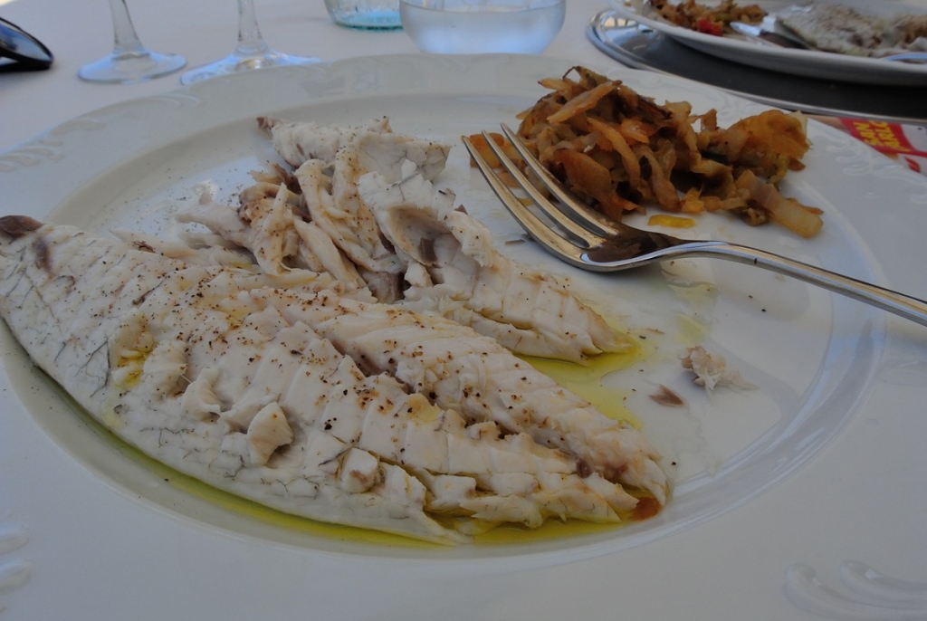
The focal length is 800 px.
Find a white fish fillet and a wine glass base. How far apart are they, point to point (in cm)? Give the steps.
White fish fillet: pixel (410, 242), depth ≈ 22.9 cm
Wine glass base: pixel (243, 65), depth ≈ 36.9 cm
Gap across the image ≈ 12.7 cm
Depth gap = 36.9 - 22.9 = 14.0 cm
Total distance = sqrt(gap across the image^2 + depth gap^2) = sqrt(12.7^2 + 14.0^2) = 18.9 cm
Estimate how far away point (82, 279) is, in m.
0.203
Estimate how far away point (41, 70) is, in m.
0.376
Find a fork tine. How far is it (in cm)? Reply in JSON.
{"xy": [527, 214], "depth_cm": 25.5}
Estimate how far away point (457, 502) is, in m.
0.167
